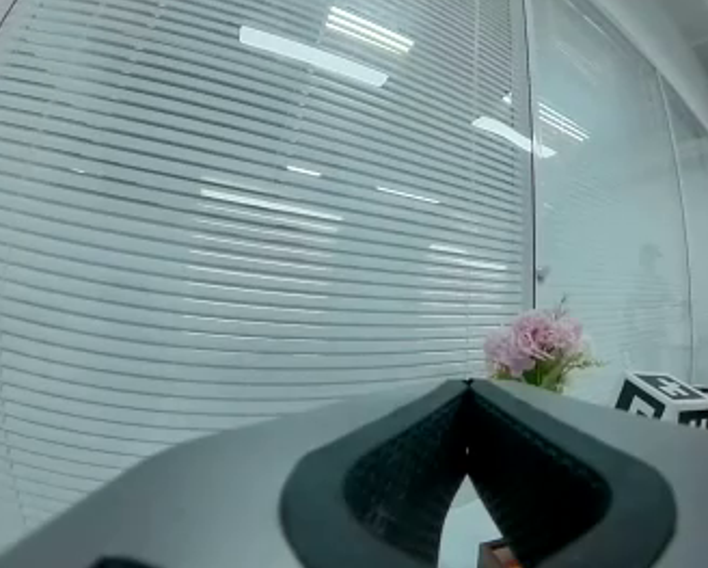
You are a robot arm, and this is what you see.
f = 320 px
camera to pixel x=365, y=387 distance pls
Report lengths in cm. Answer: 54.5 cm
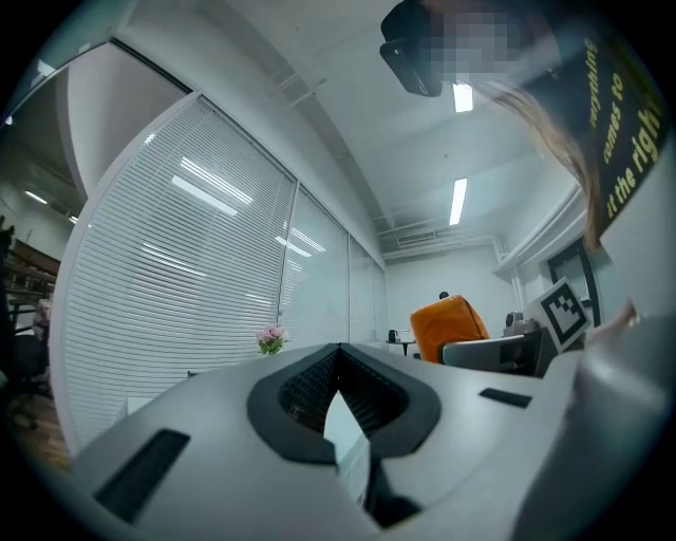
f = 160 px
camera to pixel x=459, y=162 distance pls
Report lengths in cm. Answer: 188.4 cm
